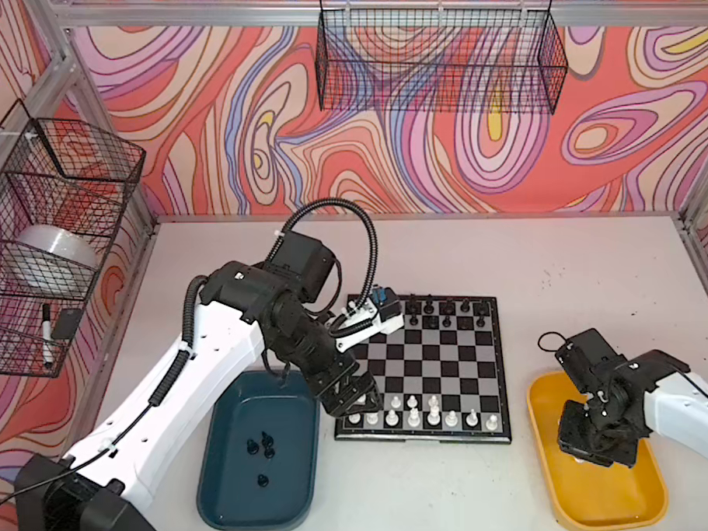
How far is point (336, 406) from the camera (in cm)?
66.1
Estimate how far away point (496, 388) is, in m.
0.958
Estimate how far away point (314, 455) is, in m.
0.835
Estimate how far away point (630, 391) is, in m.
0.617
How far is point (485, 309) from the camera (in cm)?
105.7
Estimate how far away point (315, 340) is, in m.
0.646
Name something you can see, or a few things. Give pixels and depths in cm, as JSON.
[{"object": "black pieces in teal tray", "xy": [268, 446], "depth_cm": 89.2}]
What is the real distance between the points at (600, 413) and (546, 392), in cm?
20.9
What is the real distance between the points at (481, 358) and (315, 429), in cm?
31.9
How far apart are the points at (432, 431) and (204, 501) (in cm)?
35.3
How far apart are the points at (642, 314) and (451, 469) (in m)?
0.484
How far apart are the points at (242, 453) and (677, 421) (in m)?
0.630
